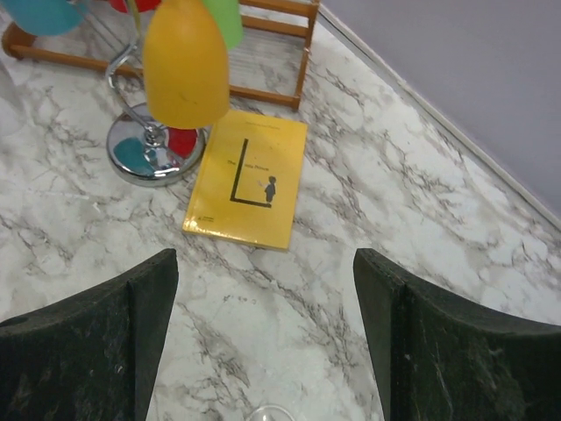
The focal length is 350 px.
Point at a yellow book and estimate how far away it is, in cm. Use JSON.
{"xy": [242, 202], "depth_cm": 49.6}
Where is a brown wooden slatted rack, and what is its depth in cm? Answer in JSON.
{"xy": [18, 41], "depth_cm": 56.8}
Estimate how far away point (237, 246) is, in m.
0.483
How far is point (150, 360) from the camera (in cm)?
11.5
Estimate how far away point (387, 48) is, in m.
0.642
